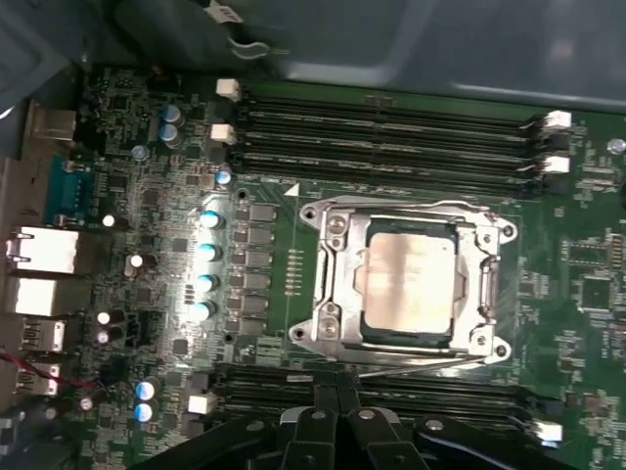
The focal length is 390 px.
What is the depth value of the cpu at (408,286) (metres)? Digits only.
0.175
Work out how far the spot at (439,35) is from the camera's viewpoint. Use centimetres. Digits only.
14.6
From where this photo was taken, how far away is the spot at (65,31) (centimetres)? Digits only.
13.3
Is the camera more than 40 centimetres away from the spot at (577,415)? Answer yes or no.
No.
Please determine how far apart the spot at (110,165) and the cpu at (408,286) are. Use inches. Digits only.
6.0
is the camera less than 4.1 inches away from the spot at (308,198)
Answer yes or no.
No.
